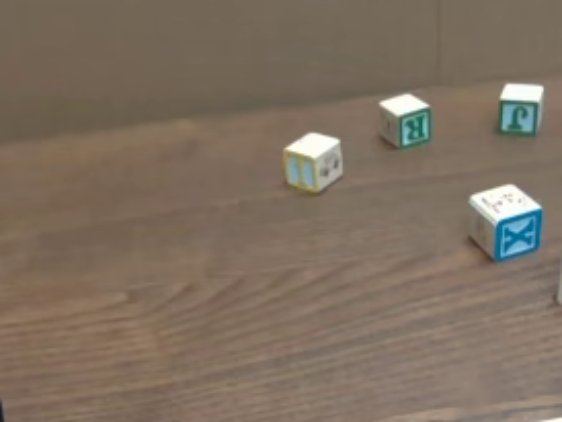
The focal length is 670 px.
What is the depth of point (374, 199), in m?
0.461
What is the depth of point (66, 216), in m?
0.489
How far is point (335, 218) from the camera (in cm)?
44.8
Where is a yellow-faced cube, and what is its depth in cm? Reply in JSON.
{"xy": [314, 162], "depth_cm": 46.3}
